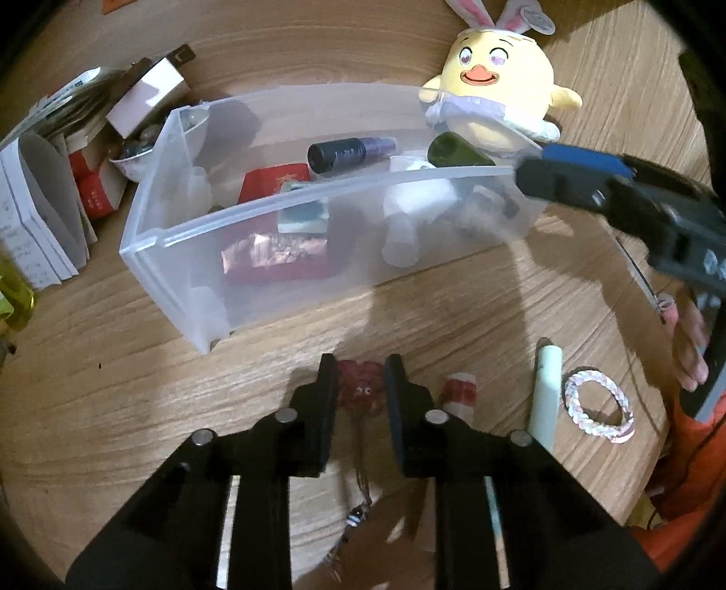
Question: Please report the distance between the lens and point <355, 424>. [mm]
Answer: 116 mm.

Question: In this picture, how far from the camera is point <412, 81>? [mm]
Answer: 303 mm.

Question: How much extra depth does point <386, 183> have over point <419, 453>? [mm]
Answer: 29 mm.

Question: distance from camera to point <514, 334>? [mm]
Answer: 152 mm.

